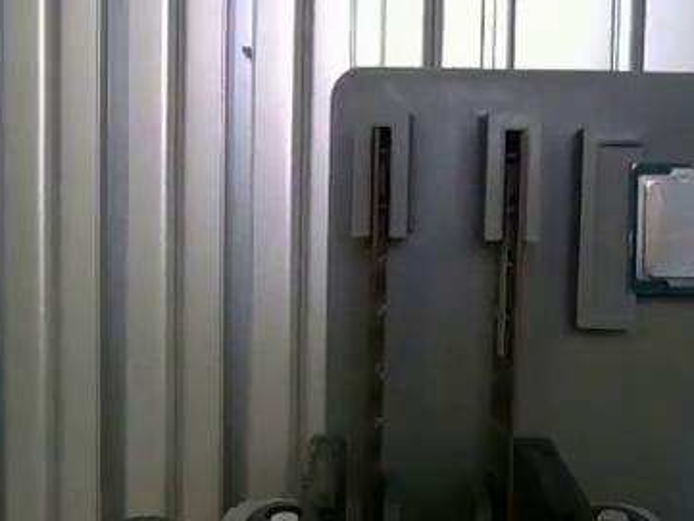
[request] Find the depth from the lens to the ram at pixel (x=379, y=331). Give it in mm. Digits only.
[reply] 232
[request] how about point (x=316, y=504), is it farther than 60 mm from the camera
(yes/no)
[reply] Yes.
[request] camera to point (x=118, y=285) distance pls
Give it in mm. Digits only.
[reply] 243
